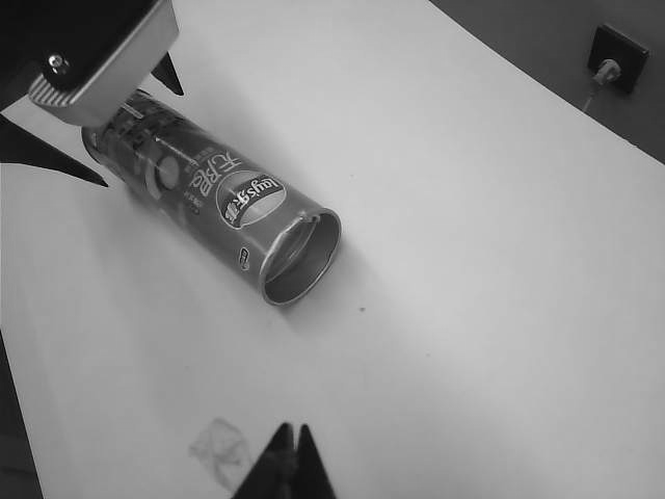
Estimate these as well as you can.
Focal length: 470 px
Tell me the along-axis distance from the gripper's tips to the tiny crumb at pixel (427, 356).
roughly 0.156 m
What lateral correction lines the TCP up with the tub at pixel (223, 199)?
0.065 m to the left
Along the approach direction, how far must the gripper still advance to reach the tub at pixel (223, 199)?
roughly 0.198 m
